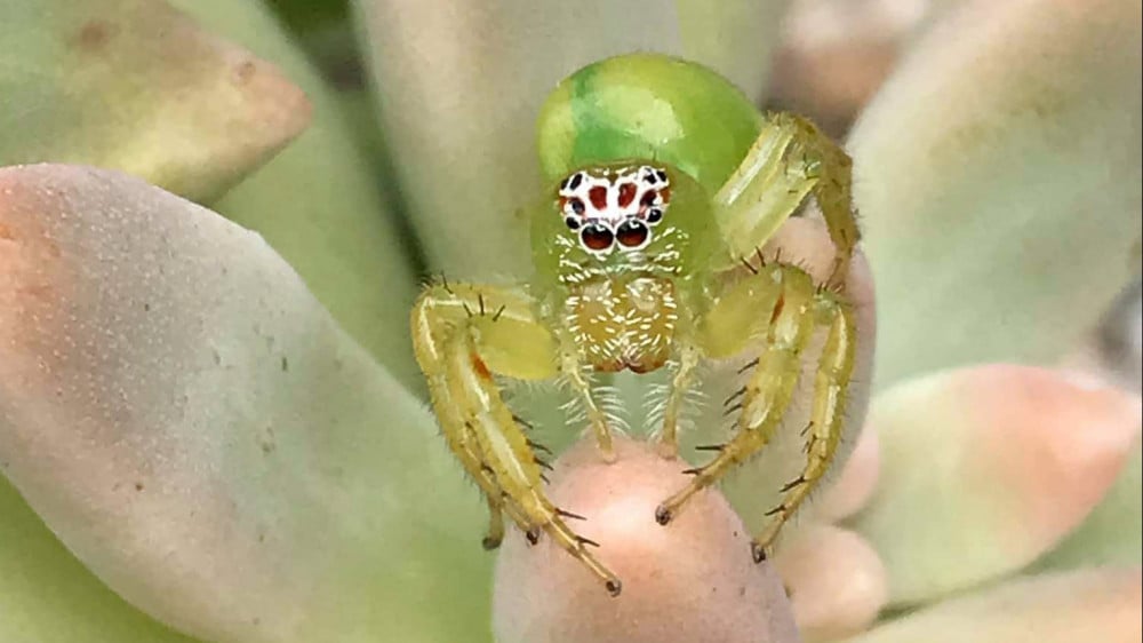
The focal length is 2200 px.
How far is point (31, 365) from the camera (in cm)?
4.0
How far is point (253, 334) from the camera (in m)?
0.044
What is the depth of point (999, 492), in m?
0.052
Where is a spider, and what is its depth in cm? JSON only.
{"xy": [649, 287], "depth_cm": 4.9}
